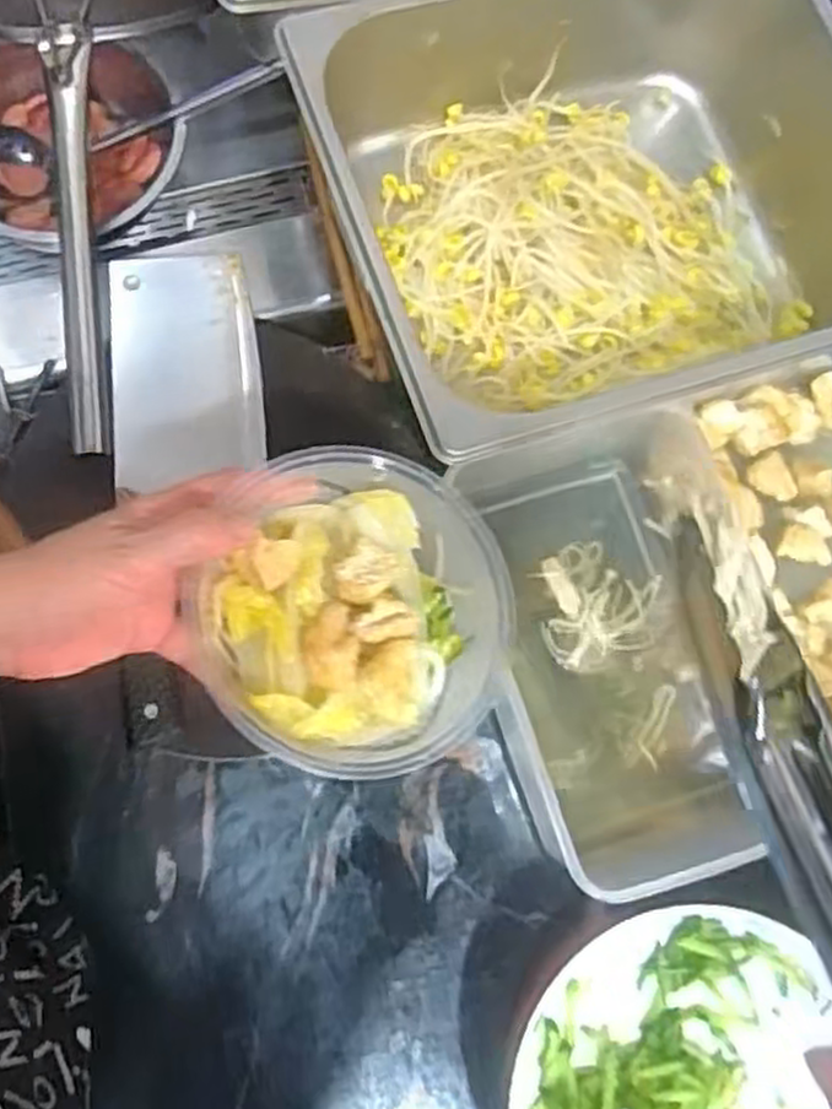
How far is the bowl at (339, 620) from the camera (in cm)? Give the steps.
Edges: (349, 447), (351, 781)
Actual span ≈ 15.1 cm
Apparent span = √((351 - 349)² + (781 - 447)²) = 334 px
Focal length ≈ 900 px
Depth = focal length × actual span / apparent span = 900 × 15.1 / 334 = 40.7 cm
